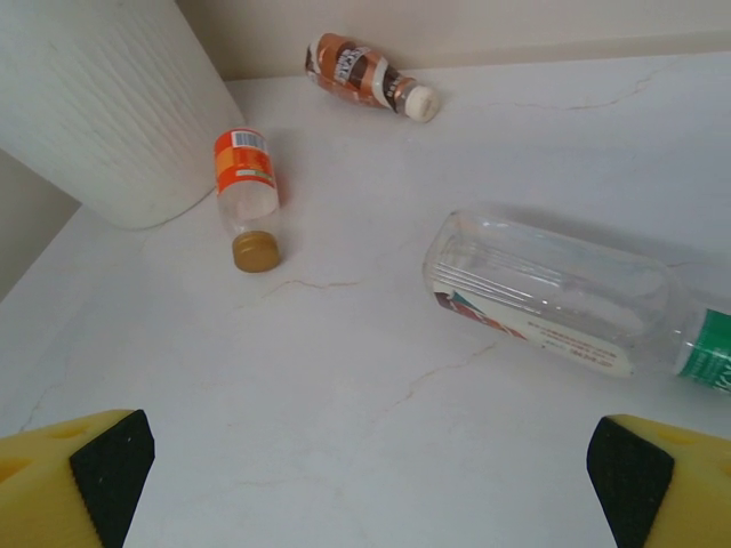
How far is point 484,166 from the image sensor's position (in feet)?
1.291

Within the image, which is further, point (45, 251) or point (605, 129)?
point (45, 251)

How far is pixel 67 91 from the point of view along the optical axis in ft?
1.244

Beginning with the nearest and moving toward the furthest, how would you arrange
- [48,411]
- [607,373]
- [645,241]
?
[607,373], [645,241], [48,411]

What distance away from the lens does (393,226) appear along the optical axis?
1.293 ft

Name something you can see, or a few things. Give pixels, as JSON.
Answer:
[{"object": "clear bottle", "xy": [548, 298]}]

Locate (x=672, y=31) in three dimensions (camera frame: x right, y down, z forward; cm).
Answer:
(26.2, -20.6, 37.7)

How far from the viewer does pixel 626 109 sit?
37.1 centimetres

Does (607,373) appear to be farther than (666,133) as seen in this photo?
No

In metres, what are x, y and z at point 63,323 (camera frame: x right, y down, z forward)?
(-0.331, 0.055, 0.491)

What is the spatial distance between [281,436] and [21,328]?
39.0 centimetres

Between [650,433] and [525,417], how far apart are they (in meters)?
0.207

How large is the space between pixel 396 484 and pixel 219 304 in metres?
0.234

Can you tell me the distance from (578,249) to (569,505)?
0.467 feet

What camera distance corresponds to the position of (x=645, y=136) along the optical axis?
0.350 meters

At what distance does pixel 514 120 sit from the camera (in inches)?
16.16

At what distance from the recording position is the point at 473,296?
0.268 meters

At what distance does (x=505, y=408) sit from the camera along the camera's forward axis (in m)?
0.281
